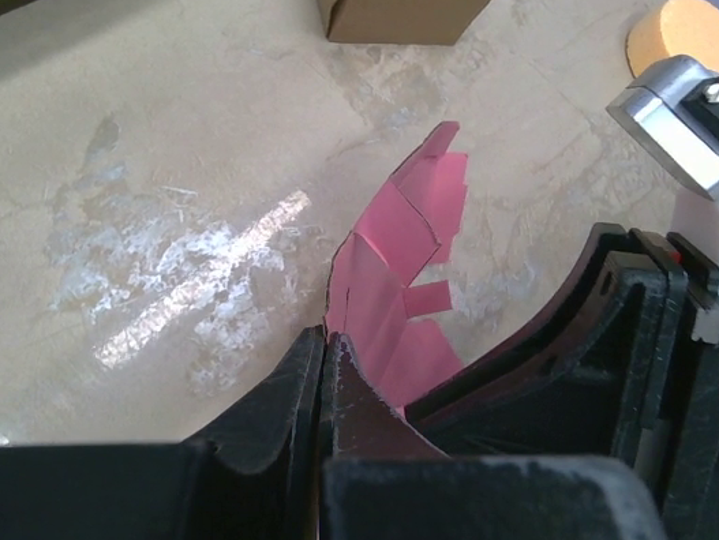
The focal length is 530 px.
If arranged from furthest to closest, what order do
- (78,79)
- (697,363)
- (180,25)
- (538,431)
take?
(180,25) > (78,79) > (538,431) > (697,363)

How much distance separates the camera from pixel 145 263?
0.975 feet

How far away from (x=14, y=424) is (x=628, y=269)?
0.913ft

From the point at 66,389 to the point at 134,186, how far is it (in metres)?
0.117

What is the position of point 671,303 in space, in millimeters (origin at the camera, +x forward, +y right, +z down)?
(148, 87, 9)

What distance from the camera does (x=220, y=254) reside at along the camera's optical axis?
0.313 m

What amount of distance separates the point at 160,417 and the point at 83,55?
8.60 inches

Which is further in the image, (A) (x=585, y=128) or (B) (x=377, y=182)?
(A) (x=585, y=128)

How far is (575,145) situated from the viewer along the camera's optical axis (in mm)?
436

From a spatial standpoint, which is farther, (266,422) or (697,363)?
(697,363)

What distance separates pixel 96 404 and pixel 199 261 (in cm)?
9.3

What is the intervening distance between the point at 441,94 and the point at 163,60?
7.84 inches

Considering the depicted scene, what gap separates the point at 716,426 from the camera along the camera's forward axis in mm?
152

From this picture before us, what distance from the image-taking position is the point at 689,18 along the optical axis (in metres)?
0.472

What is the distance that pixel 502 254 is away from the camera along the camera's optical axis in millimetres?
384

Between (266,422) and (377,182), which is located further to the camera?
(377,182)

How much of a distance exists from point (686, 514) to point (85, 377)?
0.266 metres

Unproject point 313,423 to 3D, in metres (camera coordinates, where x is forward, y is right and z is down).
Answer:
(0.085, -0.007, 0.024)

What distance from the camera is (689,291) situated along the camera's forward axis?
15.3 centimetres

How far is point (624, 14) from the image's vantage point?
502 mm

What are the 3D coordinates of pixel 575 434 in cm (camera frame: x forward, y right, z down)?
(17.8, 7.2, 5.5)

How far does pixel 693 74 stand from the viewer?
0.493ft

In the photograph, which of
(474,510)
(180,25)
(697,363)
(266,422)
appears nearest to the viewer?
(474,510)
